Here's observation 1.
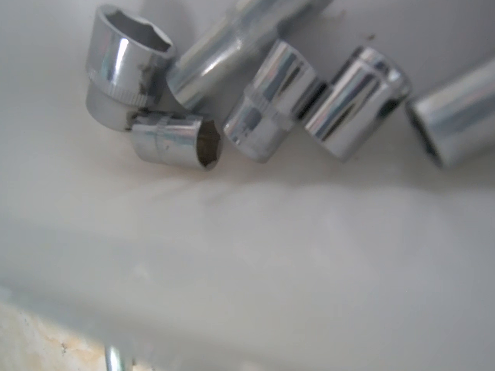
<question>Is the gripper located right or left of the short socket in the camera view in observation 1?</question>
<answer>Right.</answer>
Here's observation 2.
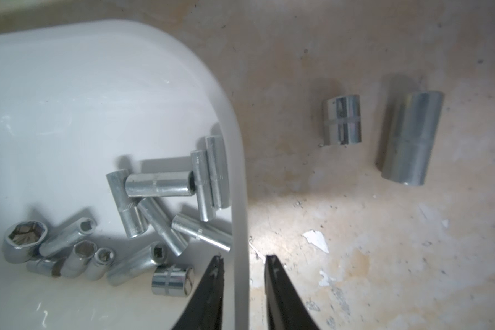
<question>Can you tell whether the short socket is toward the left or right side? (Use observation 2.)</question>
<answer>Left.</answer>
